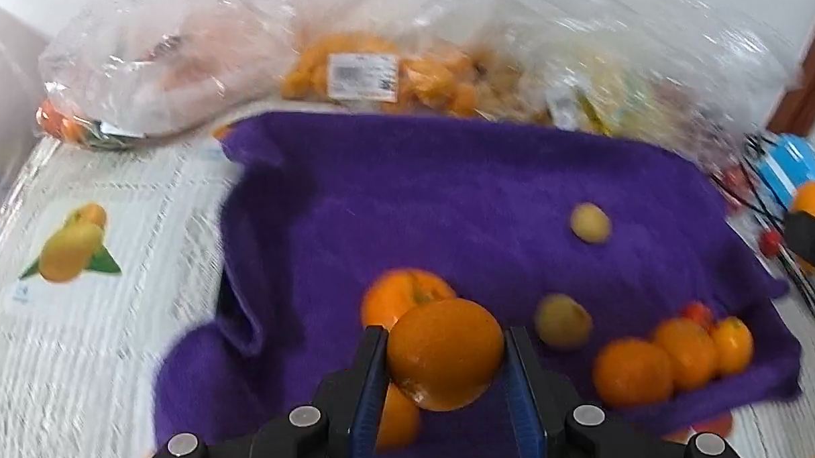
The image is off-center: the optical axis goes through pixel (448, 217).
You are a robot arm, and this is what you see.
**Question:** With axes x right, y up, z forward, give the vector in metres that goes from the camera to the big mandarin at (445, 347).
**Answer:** (0.000, -0.029, 0.102)

